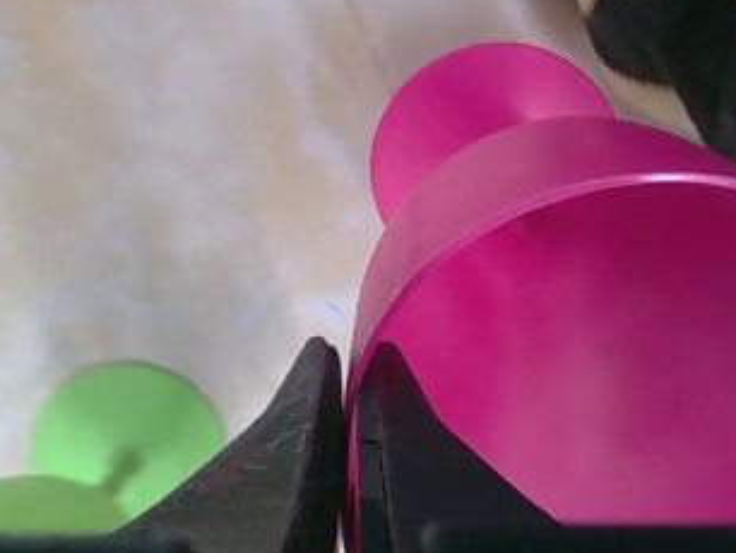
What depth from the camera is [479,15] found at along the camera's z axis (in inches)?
13.01

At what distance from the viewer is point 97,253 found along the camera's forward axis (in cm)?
34.7

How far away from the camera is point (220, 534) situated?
0.077m

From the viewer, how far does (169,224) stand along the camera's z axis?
1.132ft

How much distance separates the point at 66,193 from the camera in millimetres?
343

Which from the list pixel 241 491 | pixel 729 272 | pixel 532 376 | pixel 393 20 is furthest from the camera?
pixel 393 20

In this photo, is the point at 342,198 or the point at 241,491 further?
the point at 342,198

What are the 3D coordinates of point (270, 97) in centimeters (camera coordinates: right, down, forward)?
(-3.5, -6.4, 33.6)

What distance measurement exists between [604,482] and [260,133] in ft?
0.668

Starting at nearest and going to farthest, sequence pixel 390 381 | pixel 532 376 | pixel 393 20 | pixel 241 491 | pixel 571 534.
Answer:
1. pixel 571 534
2. pixel 241 491
3. pixel 390 381
4. pixel 532 376
5. pixel 393 20

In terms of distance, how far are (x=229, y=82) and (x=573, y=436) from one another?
0.204m

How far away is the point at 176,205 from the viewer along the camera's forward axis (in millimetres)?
344

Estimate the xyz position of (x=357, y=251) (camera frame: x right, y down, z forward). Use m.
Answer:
(-0.004, -0.010, 0.347)

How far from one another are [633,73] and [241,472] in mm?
226

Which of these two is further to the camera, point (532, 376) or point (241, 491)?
point (532, 376)

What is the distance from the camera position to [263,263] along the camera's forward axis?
1.141 ft

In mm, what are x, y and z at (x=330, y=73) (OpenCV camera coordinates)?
(-13, -73, 335)

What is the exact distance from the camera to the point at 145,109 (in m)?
0.337

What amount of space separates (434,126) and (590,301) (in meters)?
0.095

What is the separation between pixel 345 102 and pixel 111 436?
0.500 feet

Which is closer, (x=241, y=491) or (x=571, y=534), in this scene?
(x=571, y=534)

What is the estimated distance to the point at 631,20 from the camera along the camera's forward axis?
0.251 metres

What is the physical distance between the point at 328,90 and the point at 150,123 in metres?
0.065
